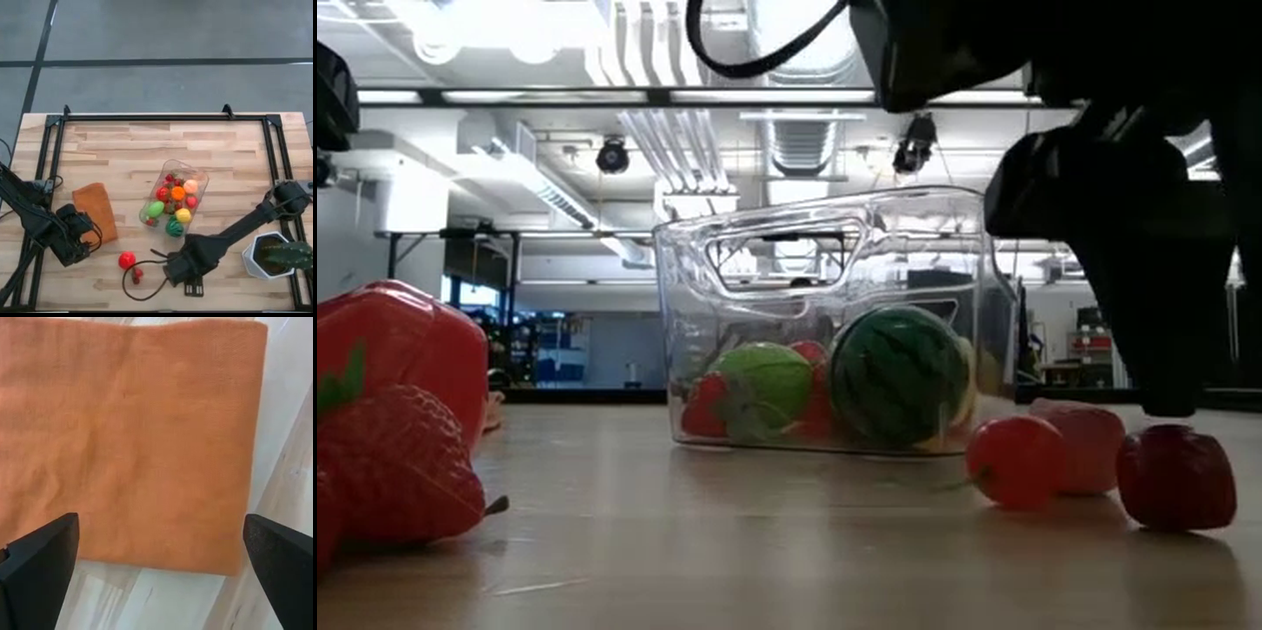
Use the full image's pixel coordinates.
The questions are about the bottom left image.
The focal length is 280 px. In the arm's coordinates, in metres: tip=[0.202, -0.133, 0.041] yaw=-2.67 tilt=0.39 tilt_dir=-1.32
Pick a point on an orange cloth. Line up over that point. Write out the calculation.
Orange cloth: at (57, 431)
Where the gripper would land: (152, 515)
Offset right in the image ~ -0.048 m
Offset up in the image ~ 0.044 m
Image right, in the arm's axes = (cos(yaw), sin(yaw)) = (cos(-2.67), sin(-2.67)) = (-0.891, -0.454)
Image up, in the arm's axes = (-sin(yaw), cos(yaw)) = (0.454, -0.891)
Move = offset right * image right + offset up * image up = -0.048 * (-0.891, -0.454) + 0.044 * (0.454, -0.891) = (0.063, -0.017) m
New position = tip + move = (0.202, -0.133) + (0.063, -0.017) = (0.265, -0.150) m
Distance to move = sqrt(0.063**2 + (-0.017)**2) = 0.065 m
Lined up before moving (within 0.02 m)? 0.065 >= 0.02, so no
